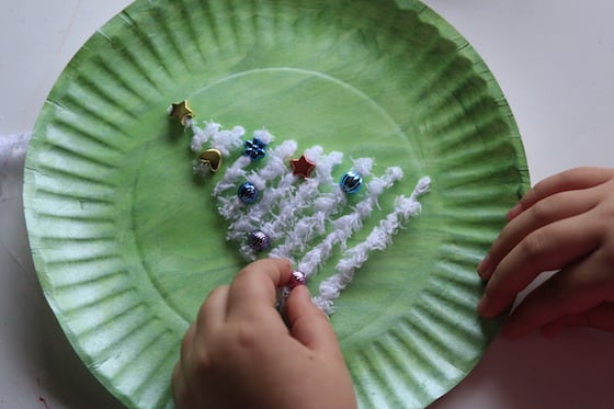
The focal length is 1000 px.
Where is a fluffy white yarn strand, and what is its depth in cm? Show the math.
Position in the image: (368, 246)
Endpoints: (317, 305), (430, 179)
Size in the image = √((430 - 317)² + (305 - 179)²) = 169 px
True size ≈ 7.7 cm
Depth = focal length · true size / size in the image = 1000 · 7.7 / 169 = 45.6 cm
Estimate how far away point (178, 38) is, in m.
0.48
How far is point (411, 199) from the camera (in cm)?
46.2
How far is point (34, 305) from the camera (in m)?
0.46
